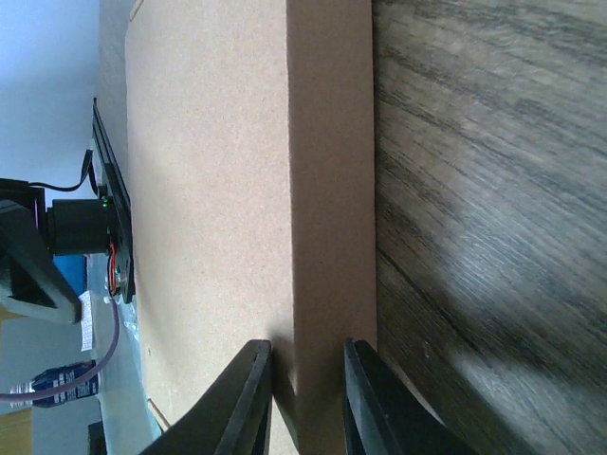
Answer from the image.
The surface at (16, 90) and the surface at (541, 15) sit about 71.3cm from each other.
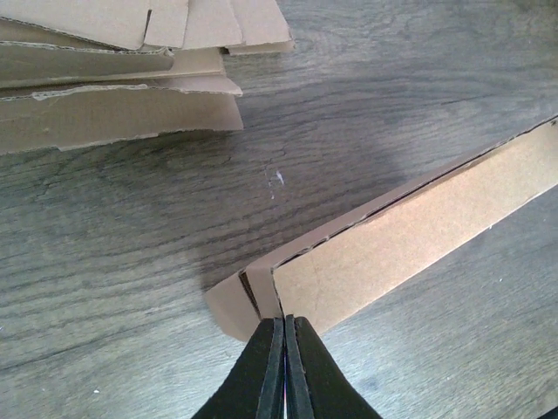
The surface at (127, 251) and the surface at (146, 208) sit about 3.2cm from each other.
